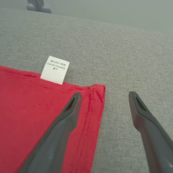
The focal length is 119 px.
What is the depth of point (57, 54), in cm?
18.2
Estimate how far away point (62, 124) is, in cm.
7.3
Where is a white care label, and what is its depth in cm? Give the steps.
Position in the image: (54, 70)
Edge pixels: (51, 81), (58, 58)
Span in pixels = √((58 − 51)² + (81 − 58)²) = 24 px
Real span ≈ 3.0 cm
Distance from the camera = focal length × real span / span in pixels = 119 × 3.0 / 24 = 14.9 cm
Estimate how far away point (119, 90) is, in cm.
16.5
